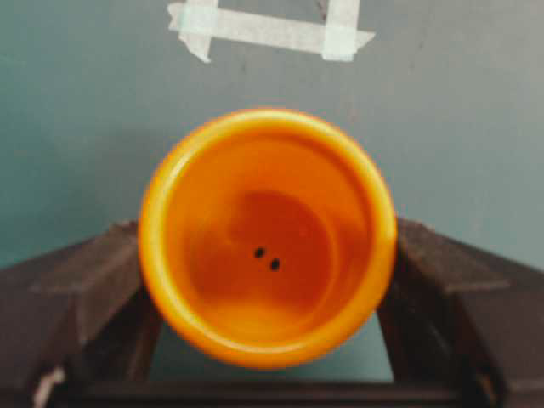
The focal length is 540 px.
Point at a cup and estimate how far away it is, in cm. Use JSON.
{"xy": [268, 239], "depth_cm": 16.2}
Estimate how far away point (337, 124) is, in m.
0.201
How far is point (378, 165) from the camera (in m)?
0.198
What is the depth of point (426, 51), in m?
0.210
